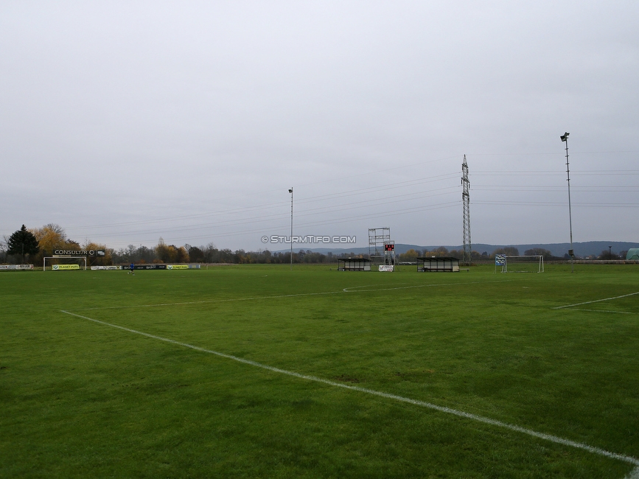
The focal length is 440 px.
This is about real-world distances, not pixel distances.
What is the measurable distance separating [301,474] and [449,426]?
1576 mm

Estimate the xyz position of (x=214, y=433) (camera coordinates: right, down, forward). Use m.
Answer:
(-0.92, 1.70, 3.84)

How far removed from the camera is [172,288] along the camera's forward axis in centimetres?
2311

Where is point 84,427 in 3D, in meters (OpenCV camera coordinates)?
(-2.16, 1.74, 4.01)

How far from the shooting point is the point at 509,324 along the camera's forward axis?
9910mm

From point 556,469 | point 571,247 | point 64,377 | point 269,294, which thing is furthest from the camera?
point 571,247

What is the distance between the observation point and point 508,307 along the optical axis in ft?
43.1

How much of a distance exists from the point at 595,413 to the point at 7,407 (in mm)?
5985

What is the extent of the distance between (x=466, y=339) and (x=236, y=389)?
4.74 m

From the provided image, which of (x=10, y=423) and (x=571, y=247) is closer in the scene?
(x=10, y=423)

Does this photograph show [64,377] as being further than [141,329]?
No

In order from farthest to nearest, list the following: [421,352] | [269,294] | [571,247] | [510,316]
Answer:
[571,247], [269,294], [510,316], [421,352]

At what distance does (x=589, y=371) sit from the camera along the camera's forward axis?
593 centimetres

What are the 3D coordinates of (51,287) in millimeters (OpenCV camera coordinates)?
(-14610, 2654, 23778)

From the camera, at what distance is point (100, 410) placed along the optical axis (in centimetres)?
448

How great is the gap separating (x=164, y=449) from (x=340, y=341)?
4.80 m

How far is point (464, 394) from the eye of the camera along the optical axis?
4.93 meters

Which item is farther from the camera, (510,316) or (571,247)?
(571,247)

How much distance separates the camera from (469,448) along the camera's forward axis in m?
3.57

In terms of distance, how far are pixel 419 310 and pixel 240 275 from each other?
94.6 ft

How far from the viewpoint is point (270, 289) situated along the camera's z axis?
21.7m

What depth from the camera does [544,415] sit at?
430cm

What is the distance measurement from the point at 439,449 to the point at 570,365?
3657 millimetres
